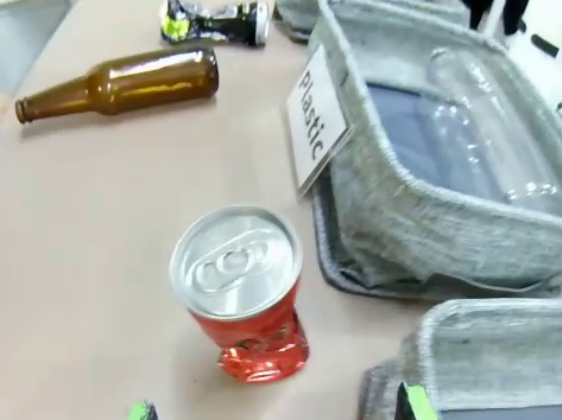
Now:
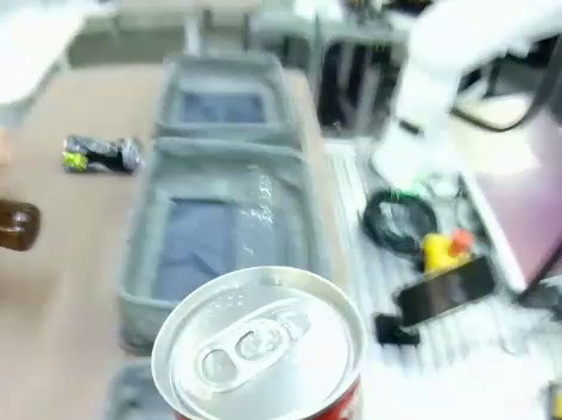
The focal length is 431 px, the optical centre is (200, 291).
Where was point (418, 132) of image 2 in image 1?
[555, 52]
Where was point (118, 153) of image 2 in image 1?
[247, 21]
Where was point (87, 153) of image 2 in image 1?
[197, 20]
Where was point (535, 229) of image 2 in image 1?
out of view
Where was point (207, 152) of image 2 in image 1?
[391, 21]
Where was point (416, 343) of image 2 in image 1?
out of view
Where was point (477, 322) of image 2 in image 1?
out of view
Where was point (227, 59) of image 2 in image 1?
out of view
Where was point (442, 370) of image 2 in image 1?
out of view
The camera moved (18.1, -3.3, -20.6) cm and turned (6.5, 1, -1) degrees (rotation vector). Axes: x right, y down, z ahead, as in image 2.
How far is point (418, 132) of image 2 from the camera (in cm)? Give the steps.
Same point in image 1: (555, 52)
Lens distortion: too large to triangulate
Estimated depth ≈ 72.3 cm
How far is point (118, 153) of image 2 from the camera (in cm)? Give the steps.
Same point in image 1: (247, 21)
Lens distortion: too large to triangulate
Estimated depth ≈ 64.7 cm
